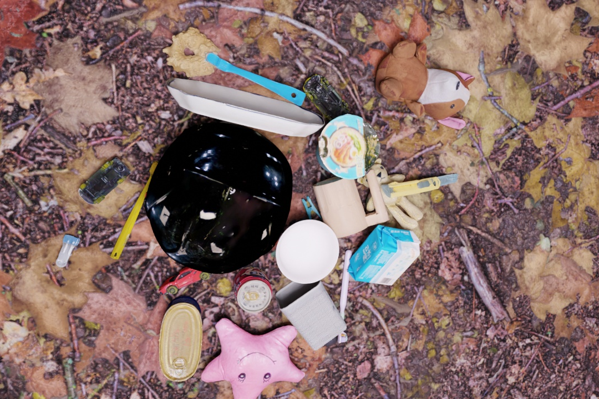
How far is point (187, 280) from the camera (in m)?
0.909
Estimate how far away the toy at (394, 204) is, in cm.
99.5
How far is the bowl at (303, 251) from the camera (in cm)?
94.2
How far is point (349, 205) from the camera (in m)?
0.918
